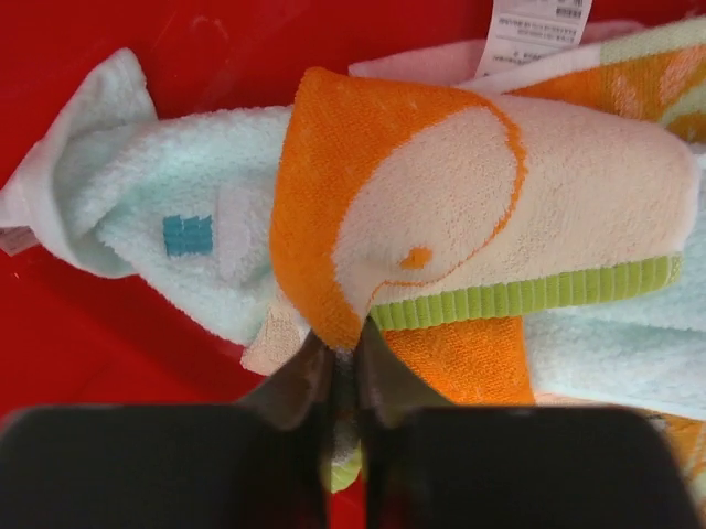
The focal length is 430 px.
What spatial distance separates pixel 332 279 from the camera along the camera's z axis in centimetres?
11.9

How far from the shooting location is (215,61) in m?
0.160

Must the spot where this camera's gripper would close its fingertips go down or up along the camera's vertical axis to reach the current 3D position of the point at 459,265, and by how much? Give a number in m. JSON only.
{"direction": "up", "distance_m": 0.021}

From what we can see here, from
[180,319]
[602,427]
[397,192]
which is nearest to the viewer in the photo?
[602,427]

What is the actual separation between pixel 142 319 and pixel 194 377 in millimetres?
36

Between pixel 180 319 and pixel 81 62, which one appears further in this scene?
pixel 180 319

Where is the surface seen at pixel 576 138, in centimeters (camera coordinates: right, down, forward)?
(6.5, -3.7, 12.4)

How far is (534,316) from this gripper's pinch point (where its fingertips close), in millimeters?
70

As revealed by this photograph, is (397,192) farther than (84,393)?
No

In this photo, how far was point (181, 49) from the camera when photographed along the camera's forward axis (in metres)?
0.160

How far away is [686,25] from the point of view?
0.133m

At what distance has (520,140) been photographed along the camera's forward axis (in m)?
0.122

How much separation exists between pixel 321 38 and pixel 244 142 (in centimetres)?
4.8

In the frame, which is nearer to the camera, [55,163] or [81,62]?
[55,163]

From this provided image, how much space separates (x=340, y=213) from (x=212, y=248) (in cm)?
5.7

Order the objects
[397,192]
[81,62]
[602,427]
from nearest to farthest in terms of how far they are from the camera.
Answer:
[602,427] < [397,192] < [81,62]

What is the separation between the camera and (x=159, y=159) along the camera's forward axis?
0.146m

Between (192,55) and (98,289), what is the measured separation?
0.109m

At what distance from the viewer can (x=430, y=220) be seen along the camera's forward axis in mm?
123

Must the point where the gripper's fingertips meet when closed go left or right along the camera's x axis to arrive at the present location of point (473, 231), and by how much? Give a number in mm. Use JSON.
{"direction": "right", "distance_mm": 37}

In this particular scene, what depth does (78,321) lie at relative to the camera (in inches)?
7.25

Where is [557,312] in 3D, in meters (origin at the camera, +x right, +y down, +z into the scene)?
(0.076, 0.017, 0.157)

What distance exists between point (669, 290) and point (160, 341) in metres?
0.202

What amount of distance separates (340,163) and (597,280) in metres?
0.087

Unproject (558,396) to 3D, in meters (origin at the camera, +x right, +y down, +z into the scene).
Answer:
(0.077, 0.049, 0.160)

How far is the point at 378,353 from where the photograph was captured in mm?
107

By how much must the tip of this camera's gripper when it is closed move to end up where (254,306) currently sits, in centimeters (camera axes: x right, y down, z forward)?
(-3.2, -0.6, 0.4)
